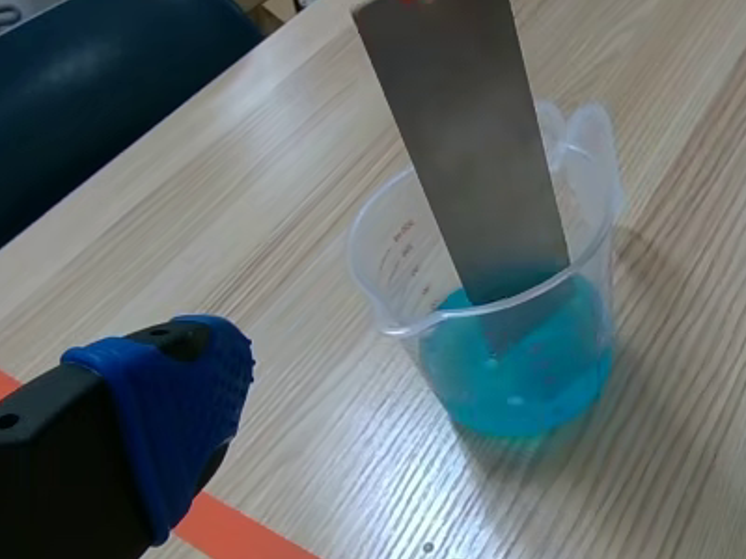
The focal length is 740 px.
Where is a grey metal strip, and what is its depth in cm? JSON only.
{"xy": [469, 116], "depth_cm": 21.5}
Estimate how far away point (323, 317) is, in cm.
36.8
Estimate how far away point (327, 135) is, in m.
0.495
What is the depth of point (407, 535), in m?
0.273
